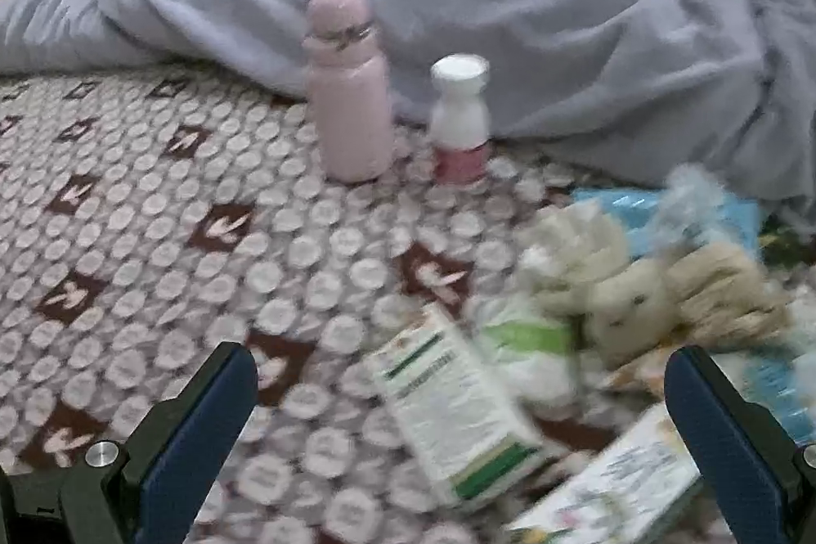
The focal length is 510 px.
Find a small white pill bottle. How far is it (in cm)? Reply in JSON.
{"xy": [459, 119], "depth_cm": 39.3}
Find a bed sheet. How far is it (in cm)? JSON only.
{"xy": [83, 254], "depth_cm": 35.1}
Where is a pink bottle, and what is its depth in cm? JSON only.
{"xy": [349, 82], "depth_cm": 37.9}
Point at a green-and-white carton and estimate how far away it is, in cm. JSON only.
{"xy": [459, 409], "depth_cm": 22.6}
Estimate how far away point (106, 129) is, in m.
0.506
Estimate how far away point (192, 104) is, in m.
0.546
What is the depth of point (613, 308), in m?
0.262
